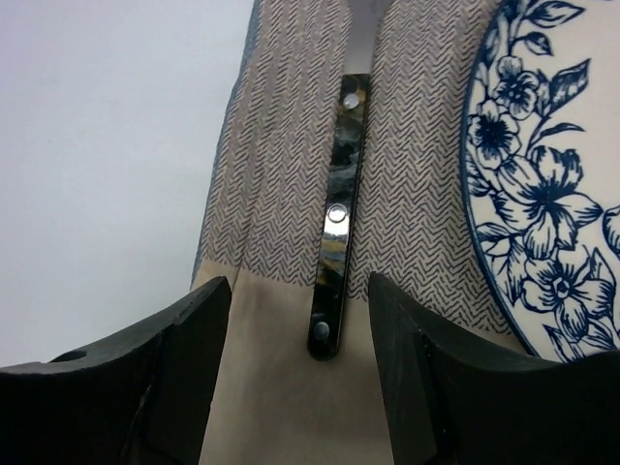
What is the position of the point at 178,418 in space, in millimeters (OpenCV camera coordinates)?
(-33, 45, 93)

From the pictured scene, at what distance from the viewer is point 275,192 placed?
16.4cm

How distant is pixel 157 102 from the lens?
0.201m

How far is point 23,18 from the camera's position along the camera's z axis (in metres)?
0.251

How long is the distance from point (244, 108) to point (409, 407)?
0.450ft

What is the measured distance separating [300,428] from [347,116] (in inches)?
4.86

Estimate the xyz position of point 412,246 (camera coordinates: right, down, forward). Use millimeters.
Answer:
(37, 4, 142)

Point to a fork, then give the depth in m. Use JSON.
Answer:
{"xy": [335, 254], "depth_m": 0.149}

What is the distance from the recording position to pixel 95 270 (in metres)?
0.198

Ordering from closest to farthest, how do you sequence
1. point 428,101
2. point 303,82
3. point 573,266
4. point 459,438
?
1. point 459,438
2. point 573,266
3. point 428,101
4. point 303,82

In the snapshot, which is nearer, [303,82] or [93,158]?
[303,82]

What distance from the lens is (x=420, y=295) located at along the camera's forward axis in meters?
0.140

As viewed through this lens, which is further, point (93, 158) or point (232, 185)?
point (93, 158)

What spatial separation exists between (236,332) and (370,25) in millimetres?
140

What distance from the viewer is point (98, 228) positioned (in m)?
0.202

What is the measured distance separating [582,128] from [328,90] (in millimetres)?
93

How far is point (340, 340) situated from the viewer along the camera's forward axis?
147 millimetres

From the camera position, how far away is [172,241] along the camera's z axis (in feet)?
0.607
